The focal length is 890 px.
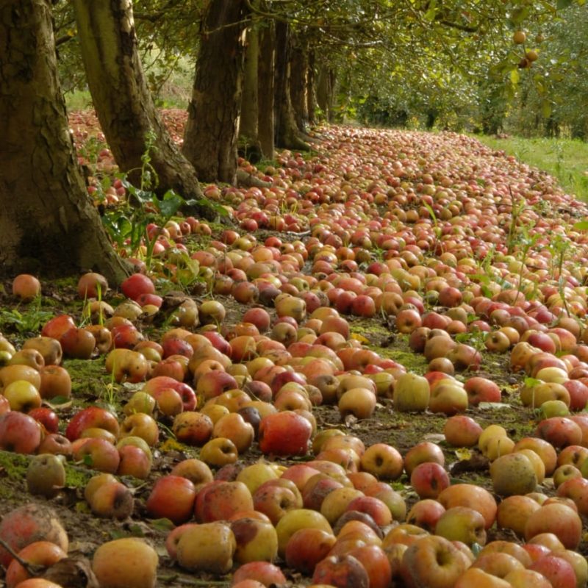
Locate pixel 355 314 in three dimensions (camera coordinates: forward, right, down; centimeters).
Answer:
(609, 42, 14)

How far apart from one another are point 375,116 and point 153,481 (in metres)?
40.8

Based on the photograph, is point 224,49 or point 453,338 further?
point 224,49

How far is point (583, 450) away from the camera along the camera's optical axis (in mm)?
3473

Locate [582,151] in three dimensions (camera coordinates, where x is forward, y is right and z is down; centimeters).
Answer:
(2630, 856, -422)

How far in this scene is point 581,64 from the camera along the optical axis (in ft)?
97.0

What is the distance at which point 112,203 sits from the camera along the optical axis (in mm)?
7715

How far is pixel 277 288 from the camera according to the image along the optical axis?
6.13 meters

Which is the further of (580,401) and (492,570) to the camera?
(580,401)

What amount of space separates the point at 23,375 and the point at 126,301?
155cm

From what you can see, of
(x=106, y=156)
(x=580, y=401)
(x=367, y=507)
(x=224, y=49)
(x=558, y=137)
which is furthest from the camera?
(x=558, y=137)

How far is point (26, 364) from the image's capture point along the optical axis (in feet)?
12.5

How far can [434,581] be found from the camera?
228 cm

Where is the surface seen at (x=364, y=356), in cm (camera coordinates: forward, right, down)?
(466, 37, 33)

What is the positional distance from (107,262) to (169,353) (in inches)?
51.1

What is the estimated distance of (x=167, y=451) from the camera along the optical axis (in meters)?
3.37

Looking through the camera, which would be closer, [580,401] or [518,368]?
[580,401]

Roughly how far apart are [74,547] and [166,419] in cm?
128

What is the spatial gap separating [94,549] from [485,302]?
14.4ft

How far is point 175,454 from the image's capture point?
3.34m

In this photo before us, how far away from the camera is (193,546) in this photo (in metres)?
2.42

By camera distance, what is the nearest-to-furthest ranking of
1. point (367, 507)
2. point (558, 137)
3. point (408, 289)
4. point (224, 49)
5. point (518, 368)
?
point (367, 507) → point (518, 368) → point (408, 289) → point (224, 49) → point (558, 137)

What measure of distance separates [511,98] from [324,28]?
5986mm
